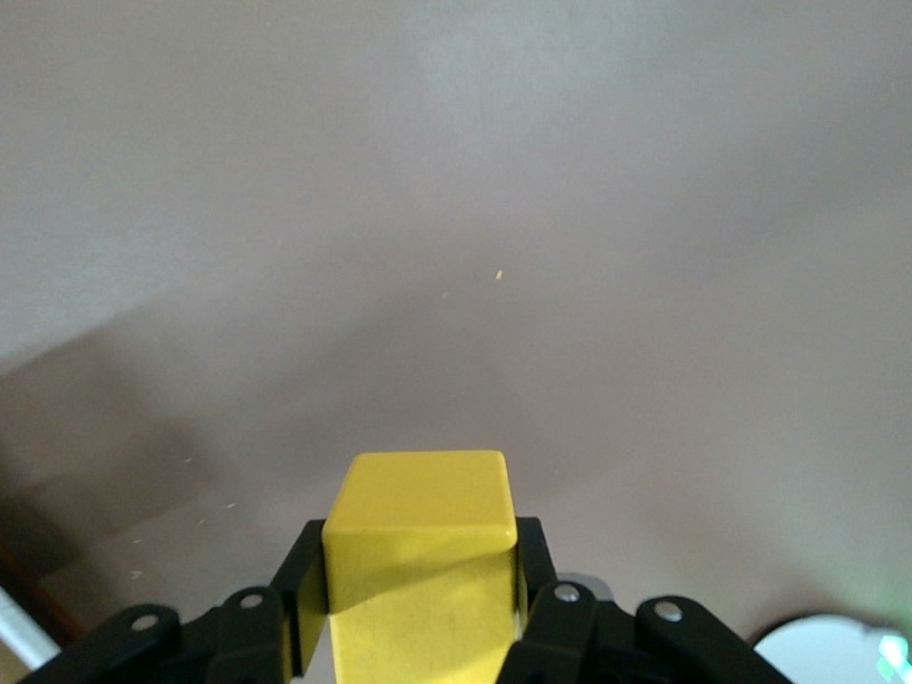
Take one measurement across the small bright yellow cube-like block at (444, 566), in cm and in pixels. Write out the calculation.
Actual span ≈ 4.9 cm
Edge pixels: (324, 570), (521, 565)
Apparent span = sqrt((521 - 324)^2 + (570 - 565)^2) = 197 px
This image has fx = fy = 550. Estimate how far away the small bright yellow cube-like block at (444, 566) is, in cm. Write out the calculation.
Depth = focal length * actual span / apparent span = 550 * 4.9 / 197 = 13.7 cm
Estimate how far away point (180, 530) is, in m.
0.49
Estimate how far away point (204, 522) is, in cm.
49.0
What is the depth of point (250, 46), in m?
0.37
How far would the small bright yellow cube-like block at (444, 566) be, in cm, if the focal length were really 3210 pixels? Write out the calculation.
Depth = focal length * actual span / apparent span = 3210 * 4.9 / 197 = 79.8 cm
